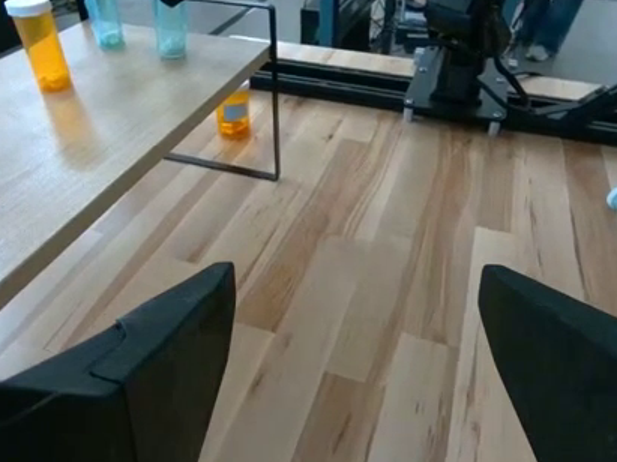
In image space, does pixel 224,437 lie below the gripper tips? Yes.
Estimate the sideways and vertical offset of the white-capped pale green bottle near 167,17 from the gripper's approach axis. Shift 13.6 centimeters to the left and 6.3 centimeters up.
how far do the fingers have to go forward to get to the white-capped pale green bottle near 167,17 Estimated 31.6 centimeters.
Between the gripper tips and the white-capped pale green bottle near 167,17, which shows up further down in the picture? The gripper tips are further down in the picture.
